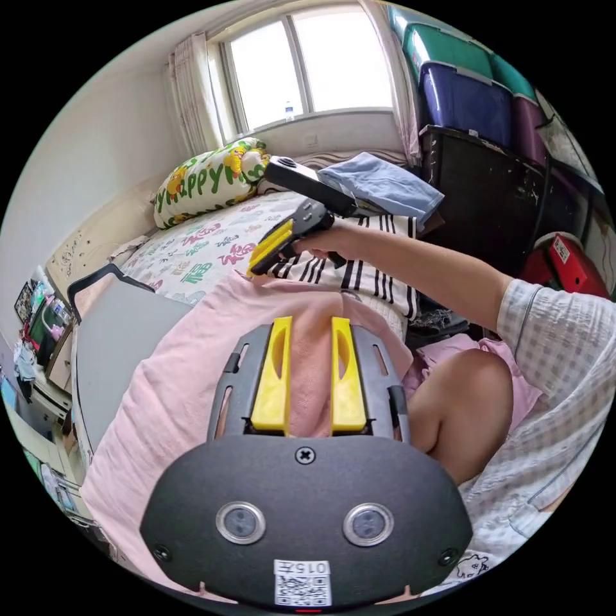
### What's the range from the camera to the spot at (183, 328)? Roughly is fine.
28 centimeters.

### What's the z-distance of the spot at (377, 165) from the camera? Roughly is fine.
Its depth is about 51 centimeters.

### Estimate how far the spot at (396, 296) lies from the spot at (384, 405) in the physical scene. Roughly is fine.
Just about 30 centimeters.

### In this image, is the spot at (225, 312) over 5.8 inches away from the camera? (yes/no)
Yes.

